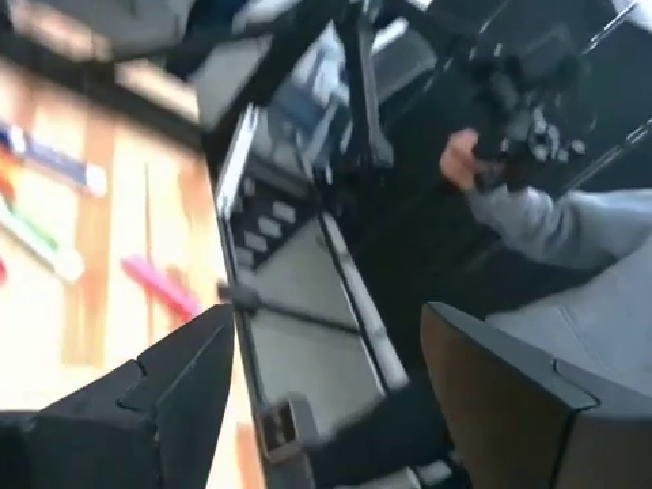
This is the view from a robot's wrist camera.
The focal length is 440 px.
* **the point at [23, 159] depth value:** 0.41 m.
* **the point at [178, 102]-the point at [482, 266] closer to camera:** The point at [178, 102].
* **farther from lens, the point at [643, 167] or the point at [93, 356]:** The point at [643, 167].
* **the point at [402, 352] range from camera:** 2.27 m.
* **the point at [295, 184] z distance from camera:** 0.77 m.
